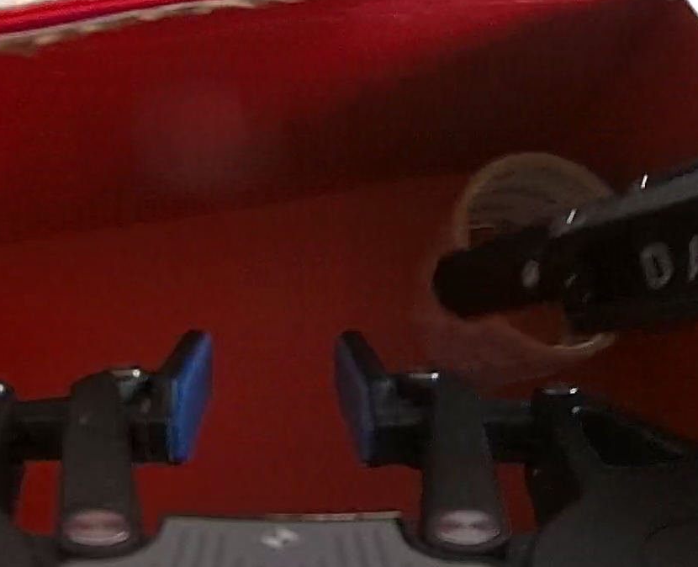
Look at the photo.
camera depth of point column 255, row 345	25 cm
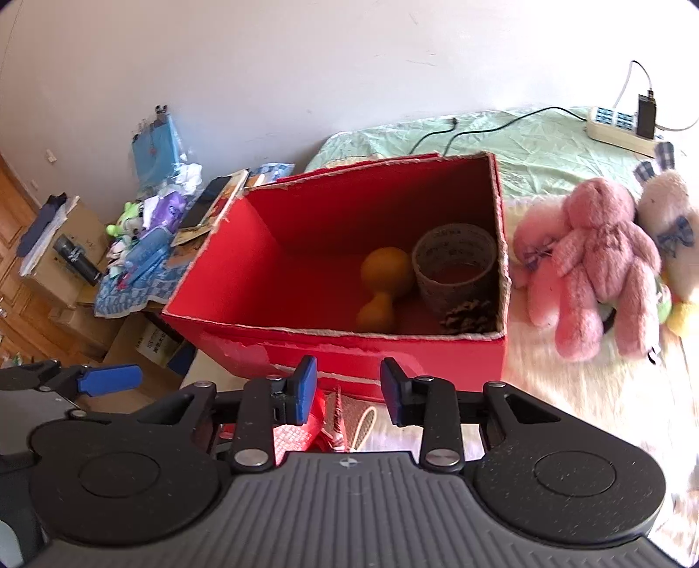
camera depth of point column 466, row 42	47 cm
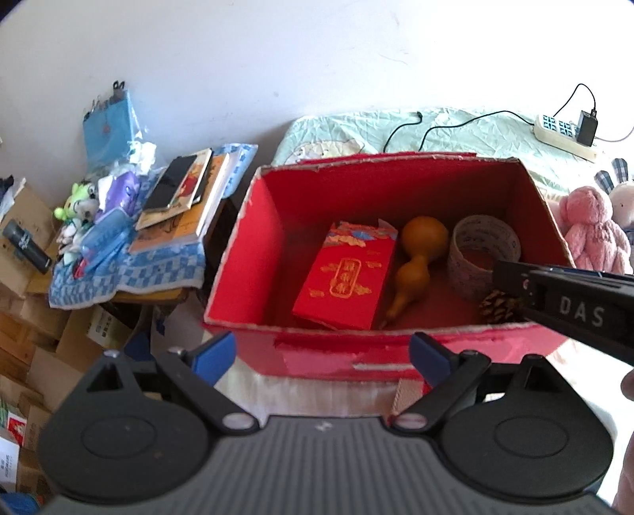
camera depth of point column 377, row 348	19 cm
